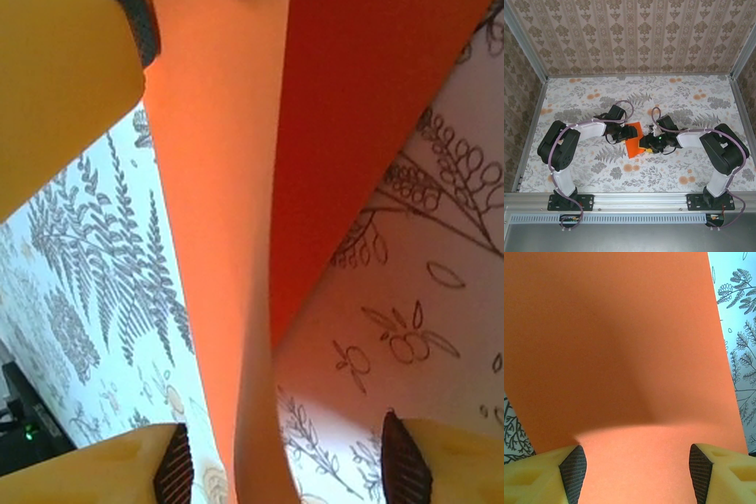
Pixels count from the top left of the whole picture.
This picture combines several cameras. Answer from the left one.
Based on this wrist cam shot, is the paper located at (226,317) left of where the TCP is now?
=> Yes
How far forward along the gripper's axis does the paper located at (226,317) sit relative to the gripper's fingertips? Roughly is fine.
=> About 4 cm
